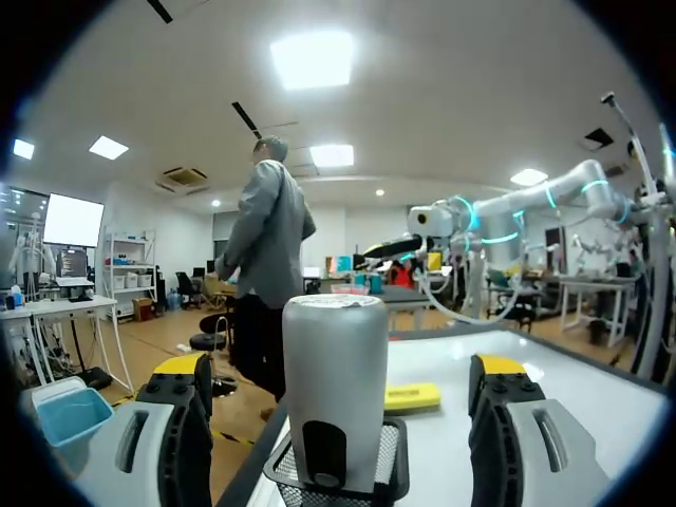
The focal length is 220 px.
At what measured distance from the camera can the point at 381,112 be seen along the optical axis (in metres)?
2.048

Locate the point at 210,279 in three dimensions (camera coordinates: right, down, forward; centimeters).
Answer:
(-299.2, 39.8, 441.0)

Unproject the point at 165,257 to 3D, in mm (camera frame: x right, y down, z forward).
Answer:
(-4016, -103, 3874)

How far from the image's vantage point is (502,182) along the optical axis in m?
3.470

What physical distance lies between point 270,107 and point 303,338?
2542 millimetres

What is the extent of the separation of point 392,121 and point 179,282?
17.243 ft

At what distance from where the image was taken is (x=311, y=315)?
8.3cm

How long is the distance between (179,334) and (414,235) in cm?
343.7

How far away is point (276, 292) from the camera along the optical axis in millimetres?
906

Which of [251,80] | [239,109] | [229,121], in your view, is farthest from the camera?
[229,121]

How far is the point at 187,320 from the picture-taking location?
321.7 cm

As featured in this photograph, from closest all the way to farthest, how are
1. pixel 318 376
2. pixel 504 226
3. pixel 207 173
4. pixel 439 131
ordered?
pixel 318 376 < pixel 504 226 < pixel 439 131 < pixel 207 173

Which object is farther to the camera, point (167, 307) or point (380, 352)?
point (167, 307)

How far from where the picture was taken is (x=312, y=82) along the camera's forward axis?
1503mm

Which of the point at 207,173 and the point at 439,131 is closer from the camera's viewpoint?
the point at 439,131

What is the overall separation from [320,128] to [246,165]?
149.7 centimetres

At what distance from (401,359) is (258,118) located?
265.9 centimetres

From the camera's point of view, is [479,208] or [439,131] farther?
[439,131]

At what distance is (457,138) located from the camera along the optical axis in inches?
93.90

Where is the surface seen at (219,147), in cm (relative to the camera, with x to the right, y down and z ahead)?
(-171.9, -158.4, 245.4)

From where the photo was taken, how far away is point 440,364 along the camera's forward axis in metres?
0.414

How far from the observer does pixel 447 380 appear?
34.1 centimetres

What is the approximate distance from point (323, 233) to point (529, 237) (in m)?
5.132
